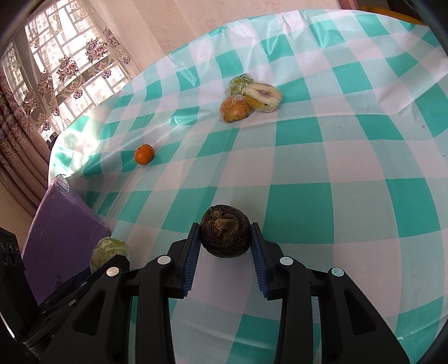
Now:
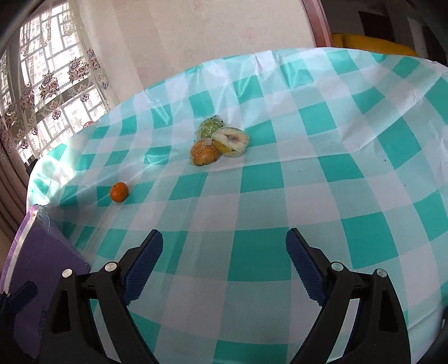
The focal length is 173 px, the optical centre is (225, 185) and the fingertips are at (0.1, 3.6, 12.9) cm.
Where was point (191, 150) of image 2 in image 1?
[221, 107]
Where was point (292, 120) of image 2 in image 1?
[326, 78]
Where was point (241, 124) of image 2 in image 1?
[273, 81]
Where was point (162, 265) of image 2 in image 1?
[188, 223]
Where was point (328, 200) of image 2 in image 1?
[371, 158]
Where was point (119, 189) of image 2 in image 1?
[144, 151]
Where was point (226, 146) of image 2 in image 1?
[258, 100]
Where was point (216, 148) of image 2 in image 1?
[247, 103]
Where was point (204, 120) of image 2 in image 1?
[233, 78]
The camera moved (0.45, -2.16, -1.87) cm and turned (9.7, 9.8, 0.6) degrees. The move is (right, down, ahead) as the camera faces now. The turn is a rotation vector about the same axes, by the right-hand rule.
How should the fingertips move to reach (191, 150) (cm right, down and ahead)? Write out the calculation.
Same point in image 1: (221, 107)
Lens distortion: too large to triangulate
Depth by eye ≈ 30.3 cm
Right of the camera ≈ -6.1 cm
Down from the camera ≈ -6.3 cm
Offset = (right, down, depth) - fingertips = (-6.1, -6.3, 30.3) - (0.1, 3.6, 12.9) = (-6.2, -9.9, 17.4) cm
Would the fingertips close on that exact spot? no
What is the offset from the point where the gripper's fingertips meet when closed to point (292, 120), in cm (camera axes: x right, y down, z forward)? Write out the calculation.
Same point in image 1: (326, 78)
Lens distortion: too large to triangulate
Depth by eye ≈ 27.6 cm
Right of the camera ≈ 12.0 cm
Down from the camera ≈ -11.7 cm
Offset = (right, down, depth) - fingertips = (12.0, -11.7, 27.6) - (0.1, 3.6, 12.9) = (11.9, -15.3, 14.7) cm
Would the fingertips close on that exact spot? no
